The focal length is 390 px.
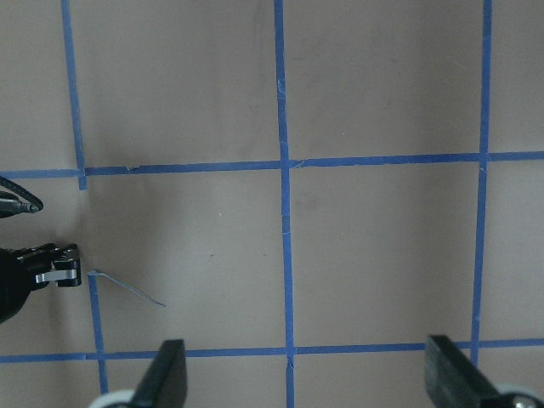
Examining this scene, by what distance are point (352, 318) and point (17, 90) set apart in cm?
49.3

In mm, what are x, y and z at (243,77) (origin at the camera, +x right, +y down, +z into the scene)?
(-39, -144, 458)

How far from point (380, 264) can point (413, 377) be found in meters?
0.16

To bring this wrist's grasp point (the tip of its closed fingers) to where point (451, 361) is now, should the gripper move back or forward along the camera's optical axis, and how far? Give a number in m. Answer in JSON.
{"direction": "back", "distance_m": 0.035}

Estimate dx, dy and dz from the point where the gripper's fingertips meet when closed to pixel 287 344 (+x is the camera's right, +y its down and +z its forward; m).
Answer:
(0.003, 0.125, 0.348)

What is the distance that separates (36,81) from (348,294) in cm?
45.6

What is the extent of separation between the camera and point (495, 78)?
0.46 meters

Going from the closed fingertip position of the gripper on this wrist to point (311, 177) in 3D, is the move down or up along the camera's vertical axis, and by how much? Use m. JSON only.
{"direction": "up", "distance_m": 0.089}

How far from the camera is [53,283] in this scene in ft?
1.63

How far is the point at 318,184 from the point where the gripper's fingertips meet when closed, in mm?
329

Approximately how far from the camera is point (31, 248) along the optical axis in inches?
19.25

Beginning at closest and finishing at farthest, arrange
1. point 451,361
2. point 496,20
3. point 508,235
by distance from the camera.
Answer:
1. point 451,361
2. point 496,20
3. point 508,235

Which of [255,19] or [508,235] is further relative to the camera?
[508,235]

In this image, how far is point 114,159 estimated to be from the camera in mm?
473

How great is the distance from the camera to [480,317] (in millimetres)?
501

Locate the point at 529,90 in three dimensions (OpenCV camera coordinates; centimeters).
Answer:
(29.6, -13.0, 45.9)

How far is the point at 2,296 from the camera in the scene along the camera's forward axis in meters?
0.33

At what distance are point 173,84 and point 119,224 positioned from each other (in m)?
0.18

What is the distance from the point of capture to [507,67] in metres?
0.46

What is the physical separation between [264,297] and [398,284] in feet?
0.56

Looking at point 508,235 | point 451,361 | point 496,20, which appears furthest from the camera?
point 508,235

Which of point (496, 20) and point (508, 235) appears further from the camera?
point (508, 235)

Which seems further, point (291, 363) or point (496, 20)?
point (291, 363)

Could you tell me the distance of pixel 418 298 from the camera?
49.8 centimetres

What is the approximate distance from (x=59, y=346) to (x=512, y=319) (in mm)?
586

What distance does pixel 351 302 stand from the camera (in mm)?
499

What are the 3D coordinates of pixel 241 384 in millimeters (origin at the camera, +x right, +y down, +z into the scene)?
(-46, 241, 517)
